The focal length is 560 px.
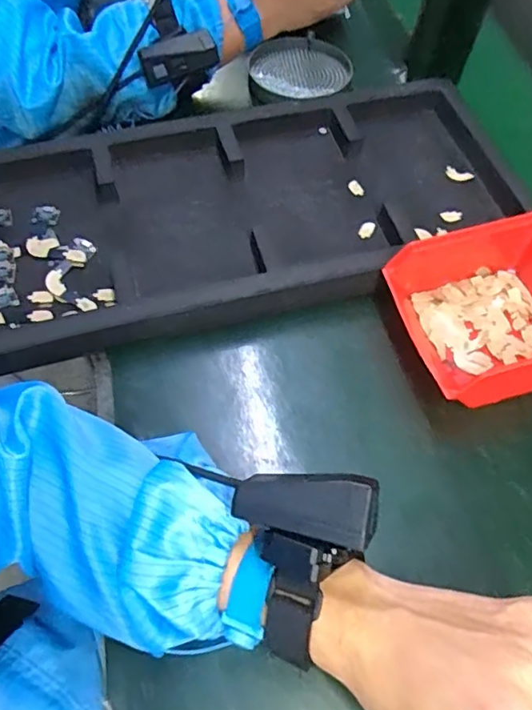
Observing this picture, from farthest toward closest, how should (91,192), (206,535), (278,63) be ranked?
(278,63)
(91,192)
(206,535)

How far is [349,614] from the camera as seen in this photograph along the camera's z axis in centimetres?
27.7

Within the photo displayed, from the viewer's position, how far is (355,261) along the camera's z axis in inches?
17.60

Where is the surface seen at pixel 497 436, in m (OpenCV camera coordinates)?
(0.161, 0.056, 0.391)

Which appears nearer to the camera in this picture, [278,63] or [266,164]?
[266,164]

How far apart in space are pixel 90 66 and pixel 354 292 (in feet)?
1.088

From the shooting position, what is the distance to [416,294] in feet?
1.516

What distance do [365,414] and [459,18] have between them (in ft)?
1.274

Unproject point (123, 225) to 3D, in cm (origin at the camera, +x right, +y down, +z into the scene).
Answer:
(-12.5, -11.5, 48.7)

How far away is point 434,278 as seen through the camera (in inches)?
18.03

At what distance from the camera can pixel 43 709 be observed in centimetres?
41.9

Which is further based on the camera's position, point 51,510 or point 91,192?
point 91,192

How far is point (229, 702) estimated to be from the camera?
1.026 ft

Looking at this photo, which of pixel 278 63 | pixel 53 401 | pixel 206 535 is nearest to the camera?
pixel 206 535

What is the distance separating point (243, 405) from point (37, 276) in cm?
20.2

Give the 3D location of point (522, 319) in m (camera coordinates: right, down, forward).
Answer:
(0.206, -0.029, 0.447)

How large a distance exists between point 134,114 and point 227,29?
0.402 feet

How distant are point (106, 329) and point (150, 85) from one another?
26.0cm

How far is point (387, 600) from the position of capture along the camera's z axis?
11.18 inches

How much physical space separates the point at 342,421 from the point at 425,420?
0.059 m

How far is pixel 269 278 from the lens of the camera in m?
0.428

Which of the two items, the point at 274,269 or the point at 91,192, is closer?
the point at 274,269

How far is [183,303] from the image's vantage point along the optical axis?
1.371 ft
